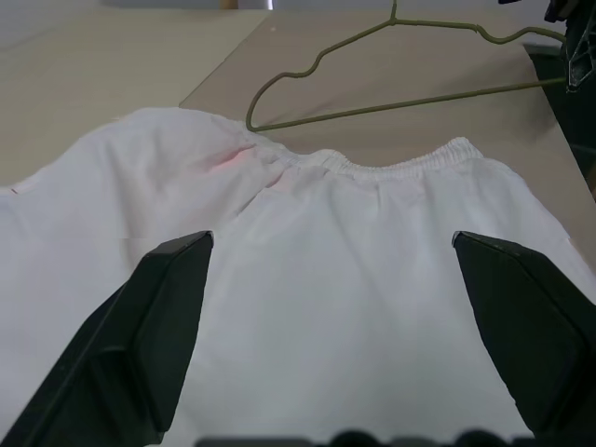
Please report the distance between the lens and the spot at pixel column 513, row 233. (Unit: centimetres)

22.2 cm

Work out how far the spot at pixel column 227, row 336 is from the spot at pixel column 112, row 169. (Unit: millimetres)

170 mm

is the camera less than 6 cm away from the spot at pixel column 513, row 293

no

